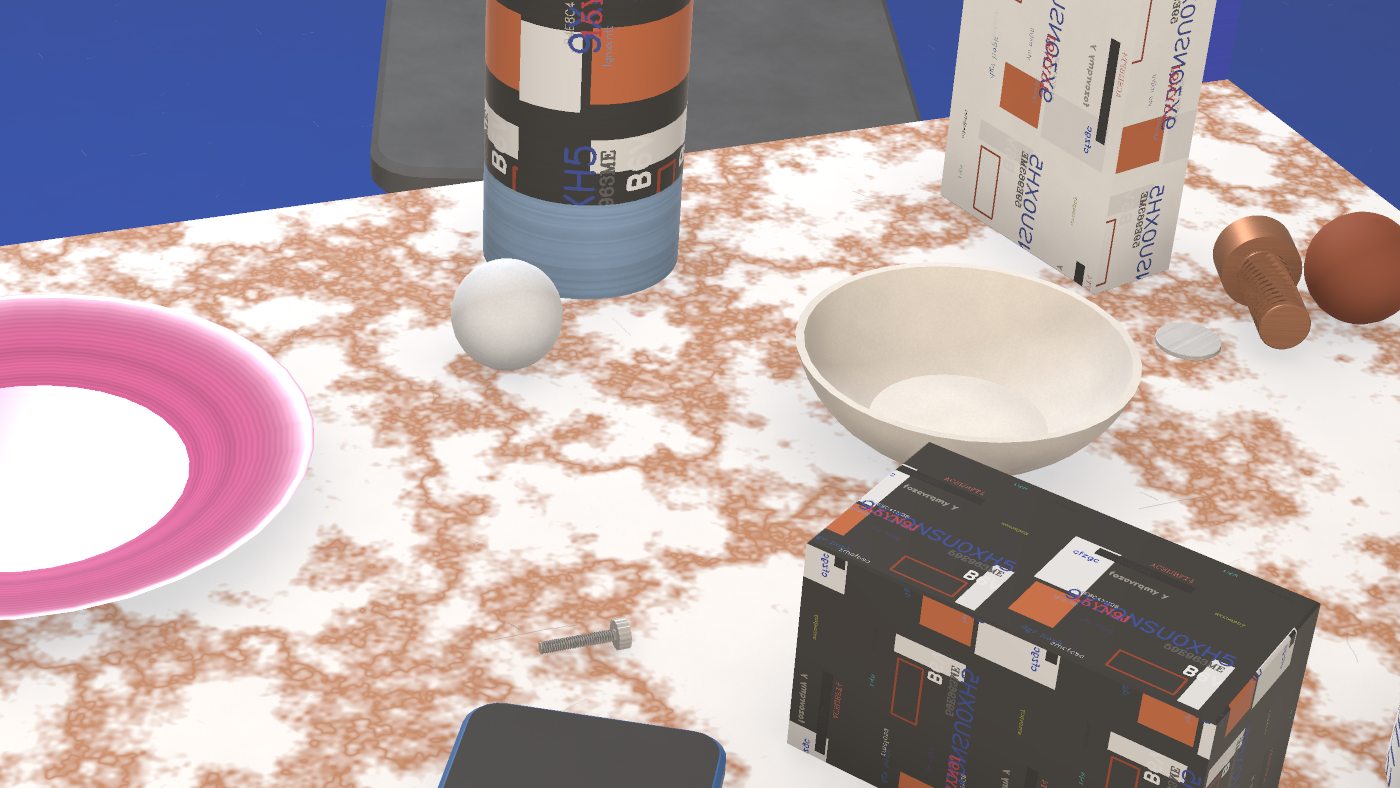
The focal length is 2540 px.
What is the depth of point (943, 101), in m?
3.151
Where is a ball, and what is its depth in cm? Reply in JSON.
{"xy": [506, 314], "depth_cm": 88.6}
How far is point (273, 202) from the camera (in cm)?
282.9
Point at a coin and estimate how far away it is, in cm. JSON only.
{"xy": [1188, 341], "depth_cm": 95.3}
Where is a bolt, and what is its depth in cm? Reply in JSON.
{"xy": [1264, 278], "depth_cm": 95.3}
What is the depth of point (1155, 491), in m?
0.870
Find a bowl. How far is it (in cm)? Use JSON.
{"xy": [967, 363], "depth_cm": 92.1}
